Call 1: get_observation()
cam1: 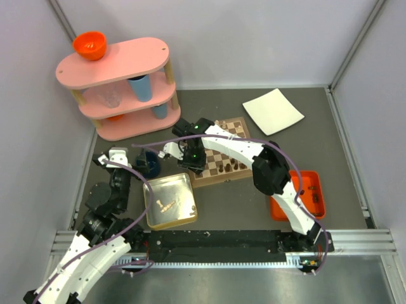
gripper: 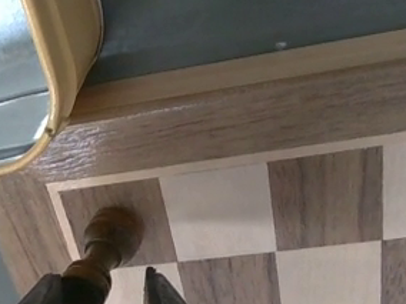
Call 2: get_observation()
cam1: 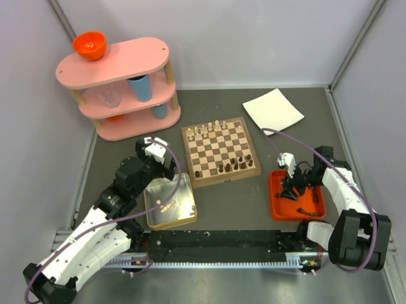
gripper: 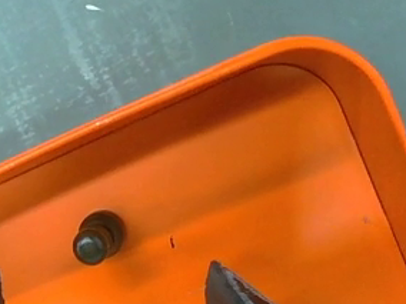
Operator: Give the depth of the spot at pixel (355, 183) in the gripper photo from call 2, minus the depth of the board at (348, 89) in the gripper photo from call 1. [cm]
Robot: 4.3 centimetres
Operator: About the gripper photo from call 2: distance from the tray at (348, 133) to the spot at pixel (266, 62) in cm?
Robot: 5.0 centimetres
